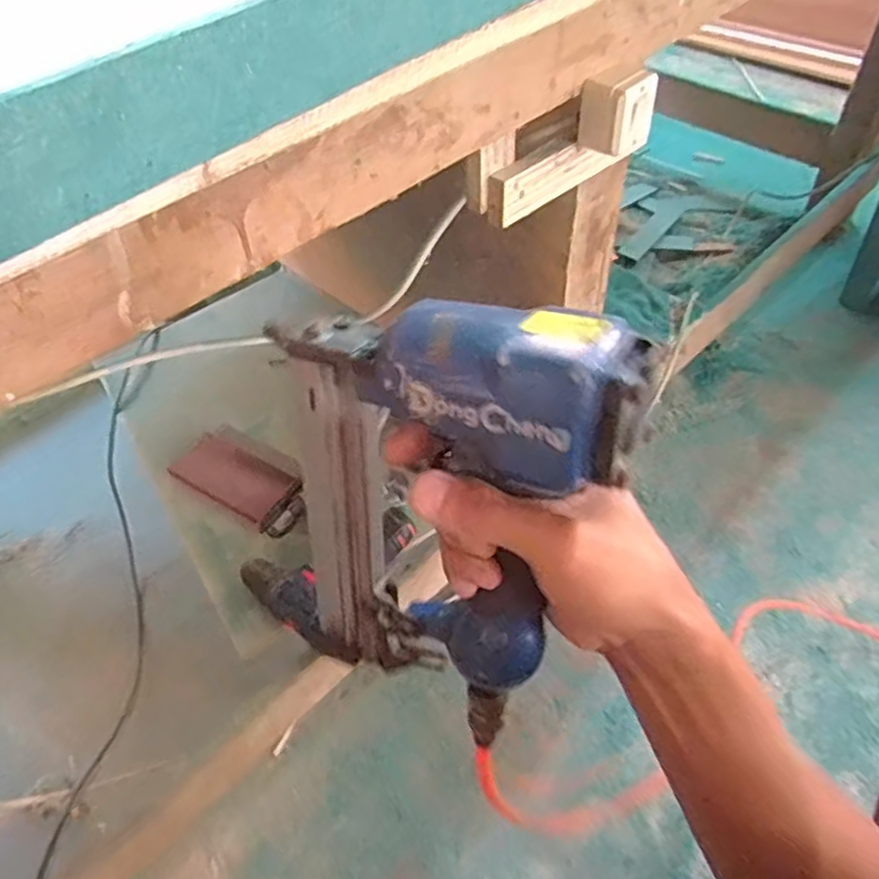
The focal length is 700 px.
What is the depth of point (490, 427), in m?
0.307
